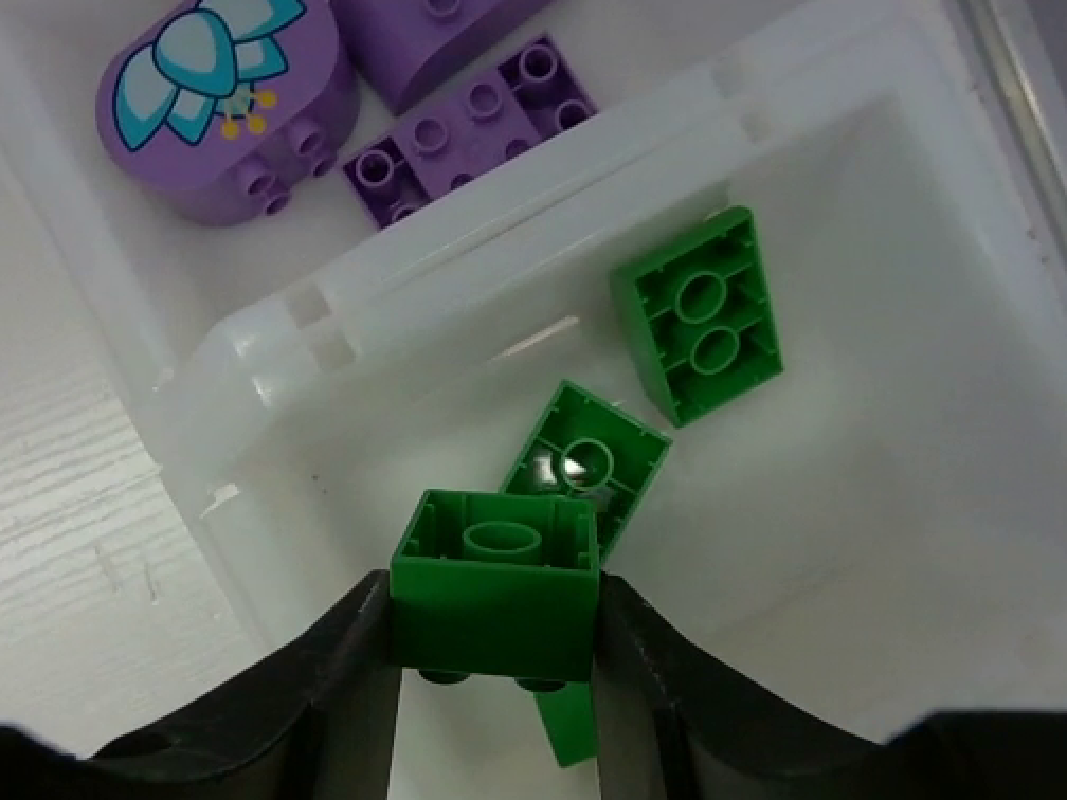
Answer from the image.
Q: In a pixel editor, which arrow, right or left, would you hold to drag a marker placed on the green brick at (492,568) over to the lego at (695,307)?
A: Right
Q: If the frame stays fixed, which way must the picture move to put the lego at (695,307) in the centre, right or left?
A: Left
